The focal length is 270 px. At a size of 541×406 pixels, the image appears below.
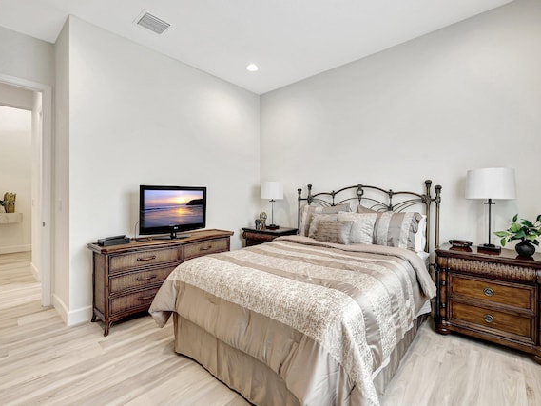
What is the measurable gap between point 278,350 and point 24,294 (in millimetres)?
3926

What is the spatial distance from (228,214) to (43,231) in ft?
7.43

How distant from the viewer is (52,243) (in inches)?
130

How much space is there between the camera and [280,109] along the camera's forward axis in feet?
14.7

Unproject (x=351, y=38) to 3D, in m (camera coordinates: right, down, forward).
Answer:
(0.92, -1.86, 3.08)

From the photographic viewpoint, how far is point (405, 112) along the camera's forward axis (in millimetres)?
3173

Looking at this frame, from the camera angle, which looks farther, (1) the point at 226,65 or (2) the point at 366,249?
(1) the point at 226,65

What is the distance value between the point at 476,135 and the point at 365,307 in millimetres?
2341

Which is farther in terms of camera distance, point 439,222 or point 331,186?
point 331,186

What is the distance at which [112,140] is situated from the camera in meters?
3.07

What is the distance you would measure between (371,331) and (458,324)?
60.0 inches

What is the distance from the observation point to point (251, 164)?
15.4 ft

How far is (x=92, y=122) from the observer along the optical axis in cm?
293

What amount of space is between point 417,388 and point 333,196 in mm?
2413

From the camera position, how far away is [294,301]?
1.47 m

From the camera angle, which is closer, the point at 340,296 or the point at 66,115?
the point at 340,296

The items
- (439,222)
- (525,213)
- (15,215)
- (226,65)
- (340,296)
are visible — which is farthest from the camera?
(15,215)

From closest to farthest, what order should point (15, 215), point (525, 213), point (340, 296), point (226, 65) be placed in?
1. point (340, 296)
2. point (525, 213)
3. point (226, 65)
4. point (15, 215)

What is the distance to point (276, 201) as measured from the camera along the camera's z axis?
4.60m

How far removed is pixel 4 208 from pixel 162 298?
6.15m

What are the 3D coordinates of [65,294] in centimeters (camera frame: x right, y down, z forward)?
(-215, 96, 292)

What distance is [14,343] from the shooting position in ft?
8.02

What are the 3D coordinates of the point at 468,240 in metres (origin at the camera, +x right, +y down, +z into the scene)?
(2.02, 0.38, 2.75)
